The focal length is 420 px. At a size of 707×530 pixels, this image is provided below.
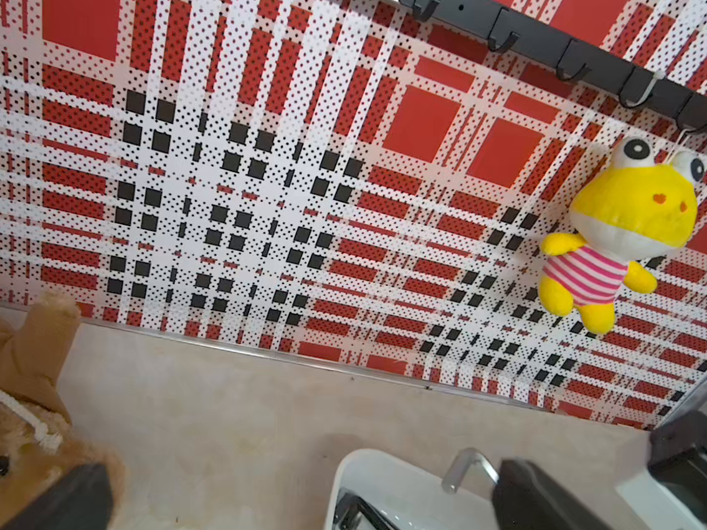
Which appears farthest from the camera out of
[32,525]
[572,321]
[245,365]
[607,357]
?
[607,357]

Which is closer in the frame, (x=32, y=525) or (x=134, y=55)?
(x=32, y=525)

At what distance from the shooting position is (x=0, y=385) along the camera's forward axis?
11.76 inches

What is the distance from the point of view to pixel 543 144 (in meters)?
0.540

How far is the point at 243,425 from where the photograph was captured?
485mm

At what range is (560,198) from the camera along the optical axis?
23.32 inches

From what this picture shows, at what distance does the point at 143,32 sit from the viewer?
37.5 centimetres

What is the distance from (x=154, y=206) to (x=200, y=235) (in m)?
0.064

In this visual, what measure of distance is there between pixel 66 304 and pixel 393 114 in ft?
1.244

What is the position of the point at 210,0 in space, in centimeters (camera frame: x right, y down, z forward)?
(-13.6, -23.5, 37.3)

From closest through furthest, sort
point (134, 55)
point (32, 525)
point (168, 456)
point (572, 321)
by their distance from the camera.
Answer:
point (32, 525) → point (134, 55) → point (168, 456) → point (572, 321)

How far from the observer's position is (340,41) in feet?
1.383

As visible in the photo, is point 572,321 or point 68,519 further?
point 572,321

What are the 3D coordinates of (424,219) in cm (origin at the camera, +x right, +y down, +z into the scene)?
(8.9, -5.7, 56.9)

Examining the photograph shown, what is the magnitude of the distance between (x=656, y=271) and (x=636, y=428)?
1.168 ft

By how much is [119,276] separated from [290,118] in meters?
0.299

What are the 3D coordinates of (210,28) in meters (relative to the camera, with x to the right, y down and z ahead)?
(-0.141, -0.217, 0.387)

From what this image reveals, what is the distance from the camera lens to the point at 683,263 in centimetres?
68.6

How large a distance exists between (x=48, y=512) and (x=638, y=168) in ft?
1.892

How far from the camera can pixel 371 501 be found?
477 mm

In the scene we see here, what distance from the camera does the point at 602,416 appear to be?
0.852 meters

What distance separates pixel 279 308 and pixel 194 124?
0.898 feet
